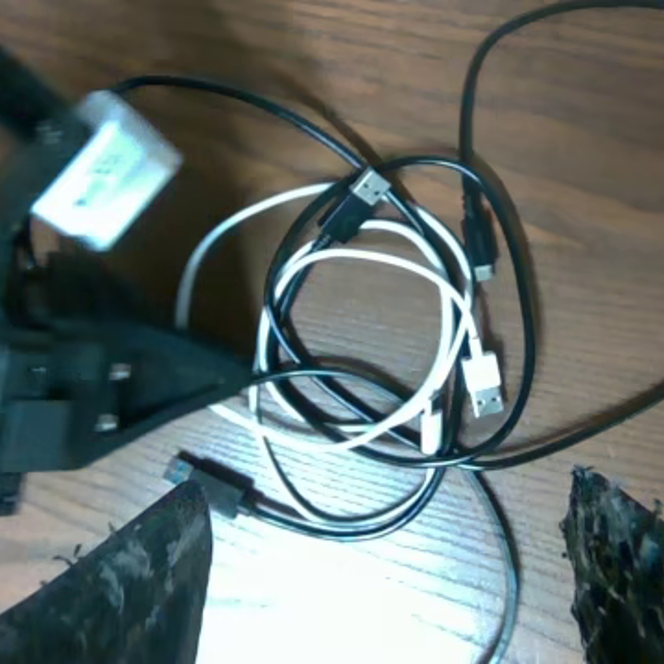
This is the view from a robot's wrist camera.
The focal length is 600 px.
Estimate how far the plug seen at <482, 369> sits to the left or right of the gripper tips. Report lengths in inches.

1.7in right

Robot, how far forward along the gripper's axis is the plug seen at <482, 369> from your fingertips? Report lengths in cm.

15.2cm

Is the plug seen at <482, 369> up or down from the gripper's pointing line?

down

